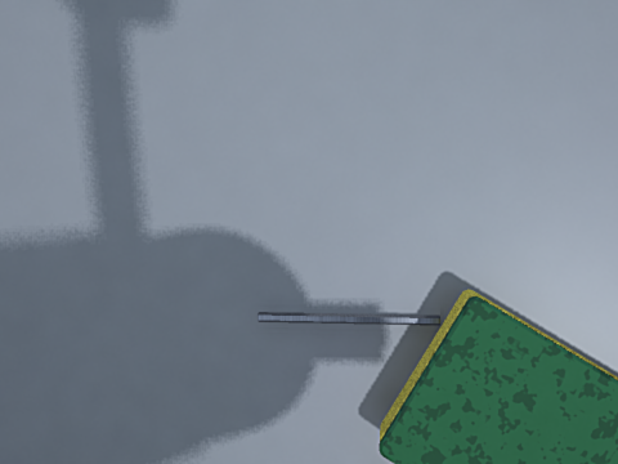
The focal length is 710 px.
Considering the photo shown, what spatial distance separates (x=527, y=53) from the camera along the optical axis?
0.780 ft

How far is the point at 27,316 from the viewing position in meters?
0.262

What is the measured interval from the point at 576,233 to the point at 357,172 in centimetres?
7.7

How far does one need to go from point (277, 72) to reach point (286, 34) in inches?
0.54

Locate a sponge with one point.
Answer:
[528, 404]

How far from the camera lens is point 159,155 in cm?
25.4

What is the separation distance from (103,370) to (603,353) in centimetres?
17.5

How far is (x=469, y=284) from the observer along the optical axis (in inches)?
9.56

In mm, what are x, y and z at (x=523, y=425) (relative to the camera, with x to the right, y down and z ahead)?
(66, 60, 218)

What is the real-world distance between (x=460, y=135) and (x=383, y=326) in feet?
0.232

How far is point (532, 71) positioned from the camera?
23.8cm

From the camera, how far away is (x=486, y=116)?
24.0cm

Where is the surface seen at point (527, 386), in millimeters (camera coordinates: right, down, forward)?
(67, 47, 217)

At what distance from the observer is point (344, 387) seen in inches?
9.81

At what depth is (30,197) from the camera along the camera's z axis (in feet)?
0.853
